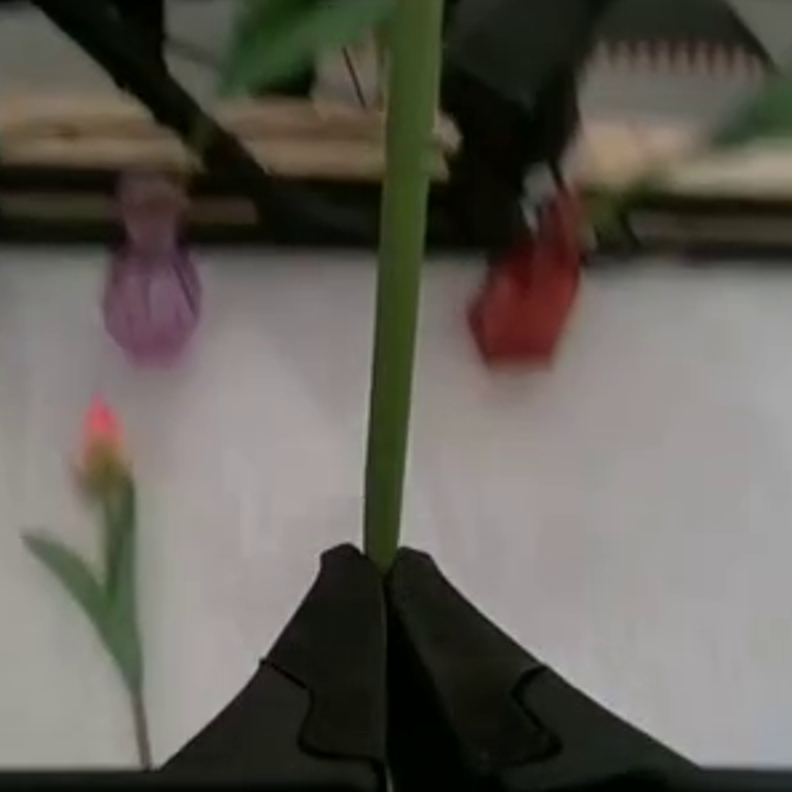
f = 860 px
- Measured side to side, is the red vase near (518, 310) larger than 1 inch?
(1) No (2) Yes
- 2
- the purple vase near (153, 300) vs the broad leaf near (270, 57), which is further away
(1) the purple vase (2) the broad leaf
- 1
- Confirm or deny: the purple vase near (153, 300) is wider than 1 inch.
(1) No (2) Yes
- 2
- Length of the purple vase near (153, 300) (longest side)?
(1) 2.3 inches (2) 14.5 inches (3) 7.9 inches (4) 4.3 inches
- 4
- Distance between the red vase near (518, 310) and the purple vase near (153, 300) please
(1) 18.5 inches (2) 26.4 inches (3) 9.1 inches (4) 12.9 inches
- 3
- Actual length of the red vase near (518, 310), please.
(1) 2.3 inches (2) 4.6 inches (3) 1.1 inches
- 2
